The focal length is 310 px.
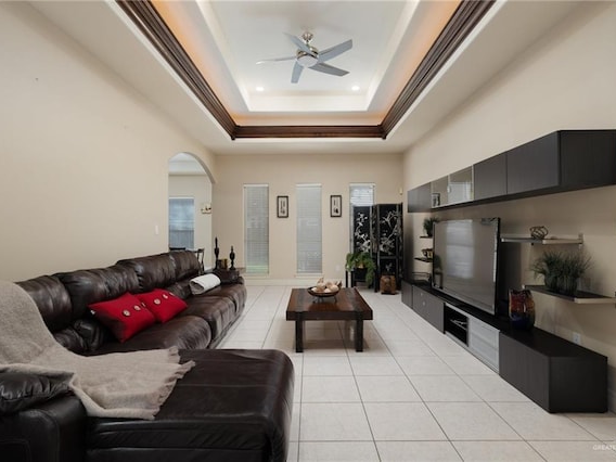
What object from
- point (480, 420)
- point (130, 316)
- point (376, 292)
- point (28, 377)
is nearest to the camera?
point (28, 377)

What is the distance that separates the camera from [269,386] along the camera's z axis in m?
1.59

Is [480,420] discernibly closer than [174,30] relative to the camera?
Yes

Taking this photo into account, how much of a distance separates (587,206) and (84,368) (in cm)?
346

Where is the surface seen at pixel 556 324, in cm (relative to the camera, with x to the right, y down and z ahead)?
(207, 78, 254)

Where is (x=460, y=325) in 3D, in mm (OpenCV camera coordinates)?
(1652, 1029, 3316)

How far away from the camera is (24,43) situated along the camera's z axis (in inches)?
88.1

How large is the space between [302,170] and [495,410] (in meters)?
5.62

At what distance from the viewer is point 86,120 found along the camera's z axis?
2.87m

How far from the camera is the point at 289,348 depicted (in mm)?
3270

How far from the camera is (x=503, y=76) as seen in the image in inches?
125

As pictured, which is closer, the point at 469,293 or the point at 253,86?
the point at 469,293

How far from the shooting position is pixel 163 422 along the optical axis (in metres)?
1.32

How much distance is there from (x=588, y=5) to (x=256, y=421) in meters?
3.46

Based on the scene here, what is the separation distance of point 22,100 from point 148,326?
1.93 meters

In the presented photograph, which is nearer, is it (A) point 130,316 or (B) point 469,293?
(A) point 130,316

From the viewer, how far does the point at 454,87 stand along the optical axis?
11.8ft

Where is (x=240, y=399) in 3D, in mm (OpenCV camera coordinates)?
(-322, 801, 1454)

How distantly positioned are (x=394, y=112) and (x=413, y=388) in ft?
13.3

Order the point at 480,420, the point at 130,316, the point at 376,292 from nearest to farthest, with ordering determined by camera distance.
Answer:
1. the point at 480,420
2. the point at 130,316
3. the point at 376,292

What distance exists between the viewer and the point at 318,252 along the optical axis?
22.9 feet

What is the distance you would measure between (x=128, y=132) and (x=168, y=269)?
1.65m

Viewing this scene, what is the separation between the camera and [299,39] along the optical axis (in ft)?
11.2
